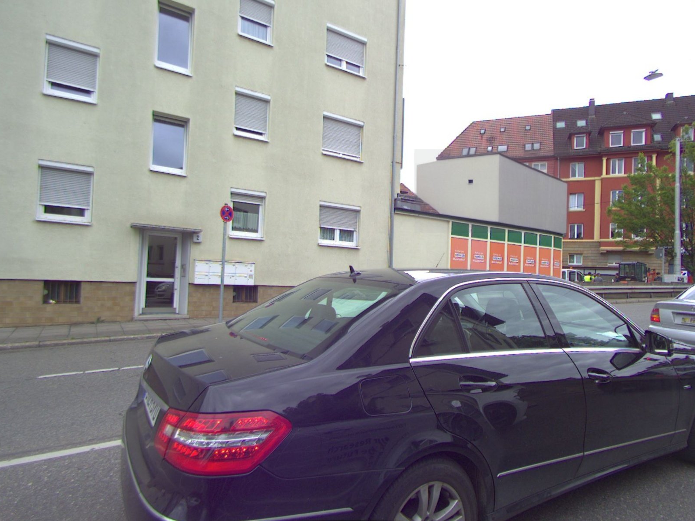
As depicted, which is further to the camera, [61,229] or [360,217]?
[360,217]

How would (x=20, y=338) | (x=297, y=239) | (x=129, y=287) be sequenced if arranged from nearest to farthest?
(x=20, y=338), (x=129, y=287), (x=297, y=239)

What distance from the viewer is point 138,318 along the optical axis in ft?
36.4

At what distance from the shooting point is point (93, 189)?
10757mm

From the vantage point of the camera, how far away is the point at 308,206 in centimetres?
1396

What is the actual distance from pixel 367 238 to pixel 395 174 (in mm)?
2614

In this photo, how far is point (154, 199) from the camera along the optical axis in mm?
11495

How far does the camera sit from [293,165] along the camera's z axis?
13.7m

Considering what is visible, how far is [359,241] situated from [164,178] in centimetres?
650

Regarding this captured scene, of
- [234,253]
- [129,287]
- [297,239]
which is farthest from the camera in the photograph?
[297,239]

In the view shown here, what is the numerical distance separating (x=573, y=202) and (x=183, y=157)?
46.5 metres

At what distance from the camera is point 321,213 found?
14.3 metres

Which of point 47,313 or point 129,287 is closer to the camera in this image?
point 47,313

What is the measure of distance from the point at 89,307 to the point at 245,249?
13.9 ft

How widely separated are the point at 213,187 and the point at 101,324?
4.55 m

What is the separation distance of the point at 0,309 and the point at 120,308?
94.8 inches

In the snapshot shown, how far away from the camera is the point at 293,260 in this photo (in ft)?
44.8

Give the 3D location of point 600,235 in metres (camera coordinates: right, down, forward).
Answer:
(26.99, -2.51, 45.26)

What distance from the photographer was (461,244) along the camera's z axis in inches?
697

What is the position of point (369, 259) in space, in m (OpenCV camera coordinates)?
(0.79, -0.02, 15.24)

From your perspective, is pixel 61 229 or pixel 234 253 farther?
pixel 234 253

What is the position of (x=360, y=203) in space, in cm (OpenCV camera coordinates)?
(47, -192, 1503)

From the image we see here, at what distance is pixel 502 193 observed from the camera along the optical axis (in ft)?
164
